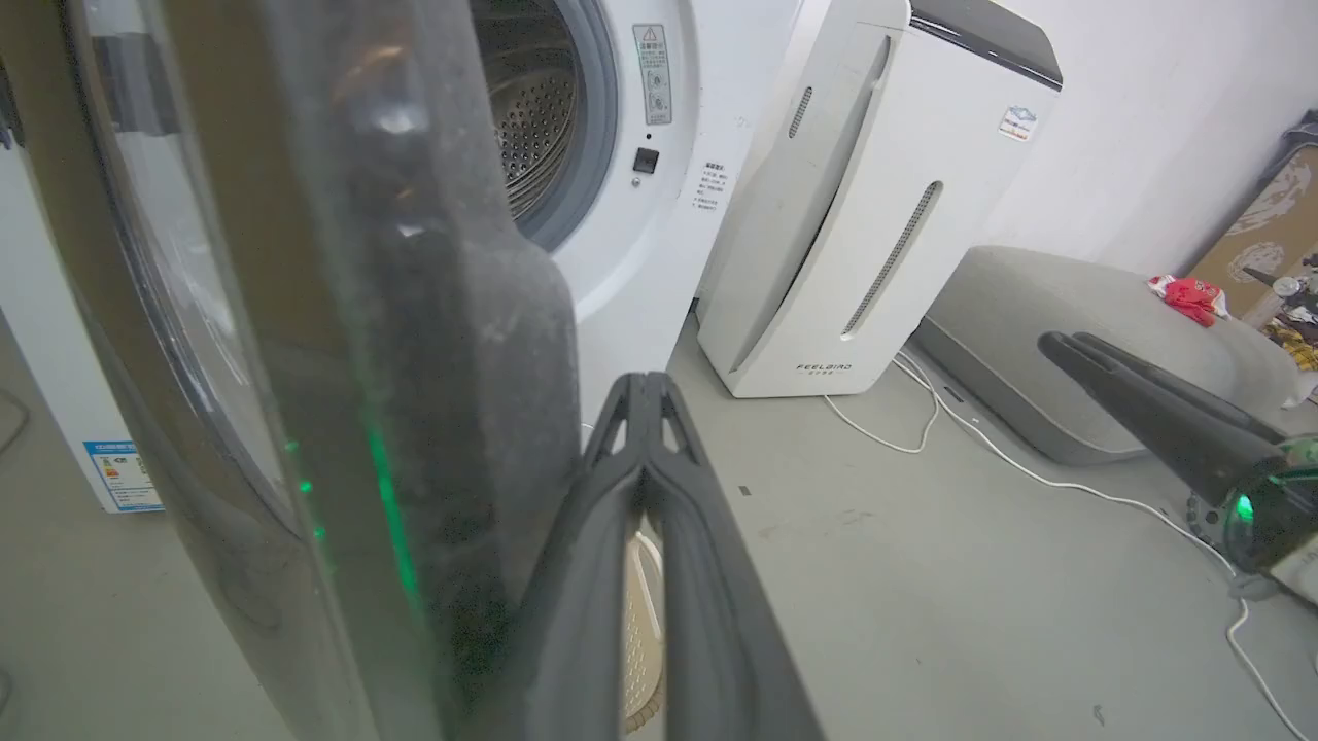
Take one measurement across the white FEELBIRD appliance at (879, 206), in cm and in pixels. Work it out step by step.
Physical size ≈ 40.5 cm
Edge pixels: (768, 151), (965, 249)
Size in pixels = √((965 - 768)² + (249 - 151)²) = 220 px
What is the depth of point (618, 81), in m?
0.439
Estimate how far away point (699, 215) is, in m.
0.525
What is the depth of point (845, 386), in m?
1.124
